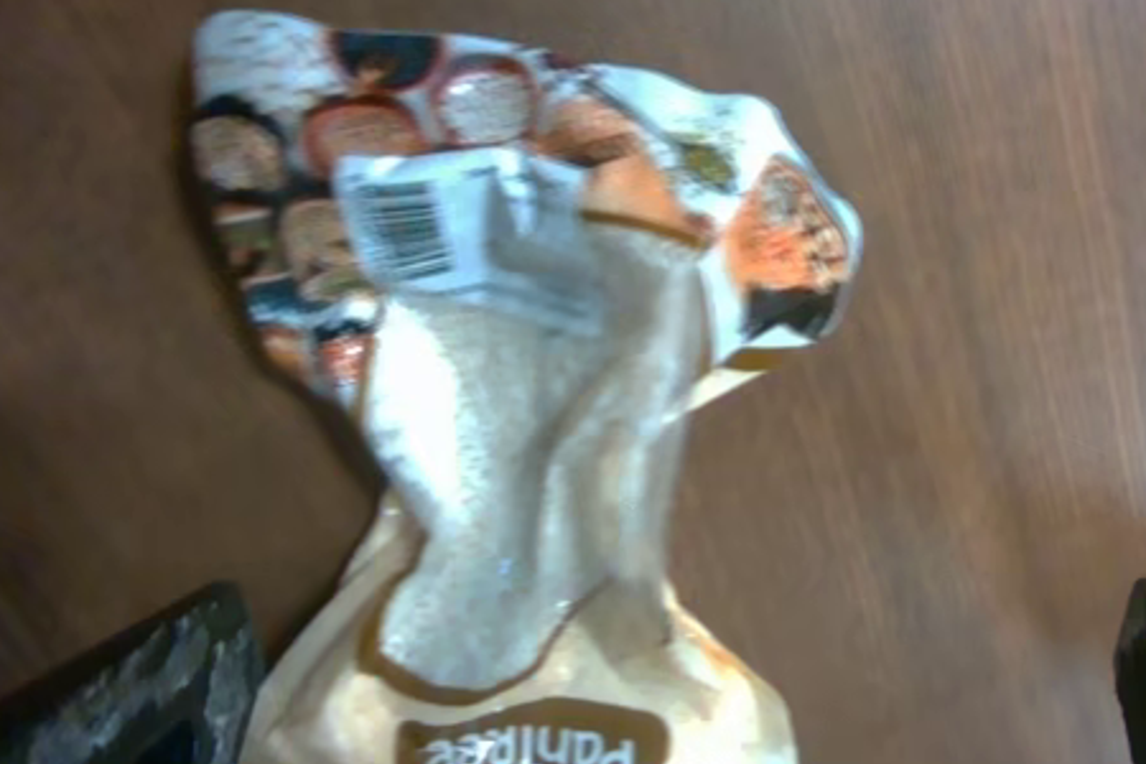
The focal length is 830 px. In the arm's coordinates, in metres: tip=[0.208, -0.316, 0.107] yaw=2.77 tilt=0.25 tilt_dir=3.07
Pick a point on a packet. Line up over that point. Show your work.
Packet: pixel (538, 235)
Spot straight below the gripper: (601, 359)
Offset right in the picture ≈ -0.011 m
Offset up in the picture ≈ 0.026 m
Picture right, in the arm's axes = (cos(yaw), sin(yaw)) = (cos(2.77), sin(2.77)) = (-0.932, 0.363)
Picture up, in the arm's axes = (-sin(yaw), cos(yaw)) = (-0.363, -0.932)
Move = offset right * picture right + offset up * picture up = -0.011 * (-0.932, 0.363) + 0.026 * (-0.363, -0.932) = (0.001, -0.028) m
New position = tip + move = (0.208, -0.316) + (0.001, -0.028) = (0.209, -0.344) m
Distance to move = sqrt(0.001^2 + (-0.028)^2) = 0.028 m
Lined up already (within 0.02 m)? 0.028 >= 0.02, so no
